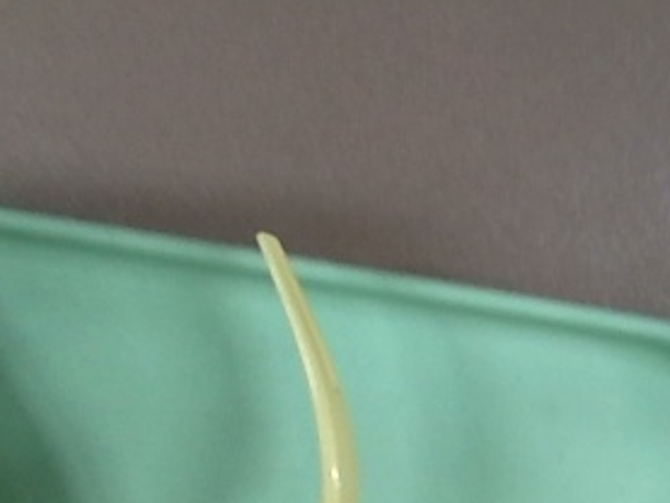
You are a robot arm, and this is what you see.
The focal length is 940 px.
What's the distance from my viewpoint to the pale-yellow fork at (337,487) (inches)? 6.4 in.
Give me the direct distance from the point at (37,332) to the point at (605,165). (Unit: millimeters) 113 mm.
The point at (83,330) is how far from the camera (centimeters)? 18.1 cm.
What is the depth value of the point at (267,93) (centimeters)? 18.3 cm.
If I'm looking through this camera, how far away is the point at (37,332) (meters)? 0.182 m.
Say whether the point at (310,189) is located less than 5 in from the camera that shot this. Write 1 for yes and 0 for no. 0
